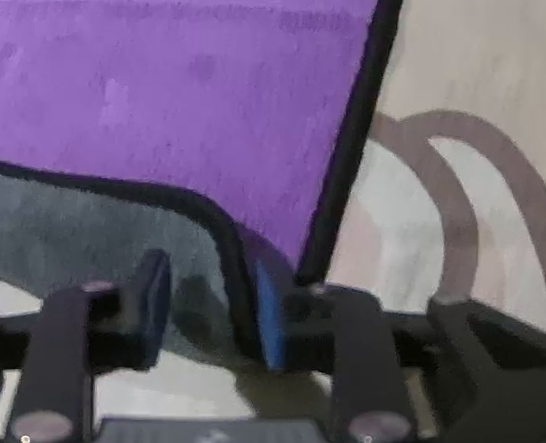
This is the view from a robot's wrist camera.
### Compare the depth of the surface at (305, 411) and the surface at (274, 63); which is closer to the camera? Tell me briefly.
It's the surface at (305, 411).

### Can you tell how far the surface at (83, 117) is from the camera? Tell me briefly.
23.3 cm from the camera.

### Work out which of the surface at (112, 118) and the surface at (30, 397) is closer to the camera. Tell me briefly.
The surface at (30, 397).

### Would you say the surface at (35, 124) sits under 10 cm away from the camera?
no

### How far does the surface at (417, 40) lie from the point of view of this shot? Tell me briefly.
About 21.5 cm from the camera.

### Find the distance between the surface at (83, 117) and the surface at (112, 118). Tell me briefly.
1.6 cm or so.

